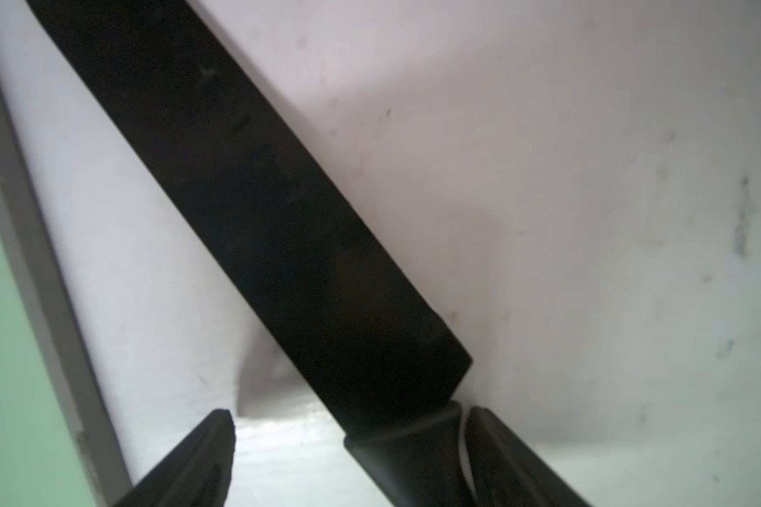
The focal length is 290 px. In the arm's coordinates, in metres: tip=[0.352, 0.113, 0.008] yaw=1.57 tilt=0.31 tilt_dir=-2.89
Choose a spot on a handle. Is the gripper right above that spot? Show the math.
Handle: at (410, 456)
Going straight down, the gripper lands at: (347, 427)
Error right in the picture ≈ 0.019 m
Error up in the picture ≈ 0.000 m
Picture right, in the arm's axes = (cos(yaw), sin(yaw)) = (cos(1.57), sin(1.57)) = (0.001, 1.000)
Picture up, in the arm's axes = (-sin(yaw), cos(yaw)) = (-1.000, 0.001)
Move = error right × picture right + error up × picture up = 0.019 × (0.001, 1.000) + 0.000 × (-1.000, 0.001) = (0.000, 0.019) m
Goal = tip + move = (0.352, 0.113) + (0.000, 0.019) = (0.352, 0.132) m
Length of the move = √(0.000² + 0.019²) = 0.019 m
Lined up (within 0.02 m)? 0.019 < 0.02, so yes
